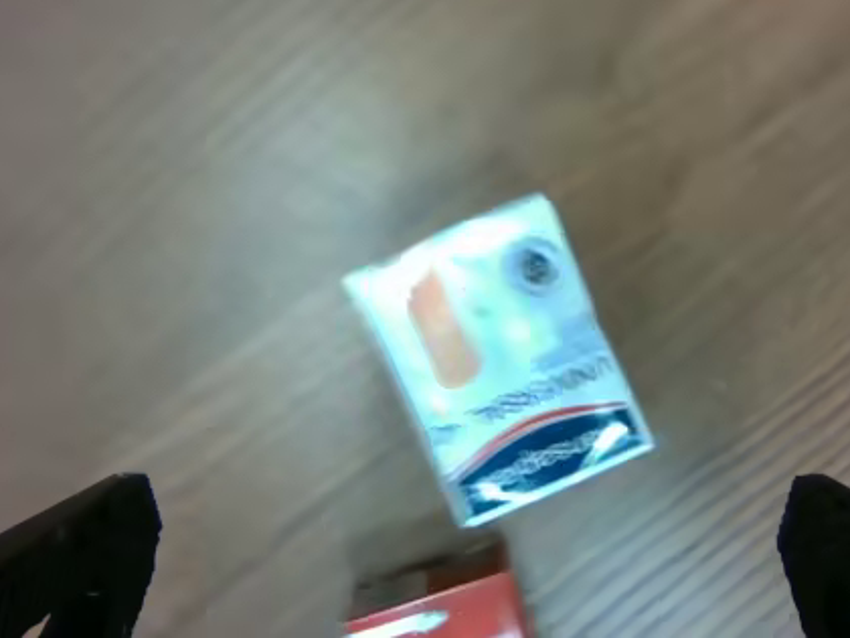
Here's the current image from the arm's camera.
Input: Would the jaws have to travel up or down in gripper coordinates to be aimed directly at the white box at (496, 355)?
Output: down
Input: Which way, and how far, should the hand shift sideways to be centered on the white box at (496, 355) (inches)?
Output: 0.5 inches right
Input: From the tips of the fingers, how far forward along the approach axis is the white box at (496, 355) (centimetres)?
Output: roughly 14.0 centimetres
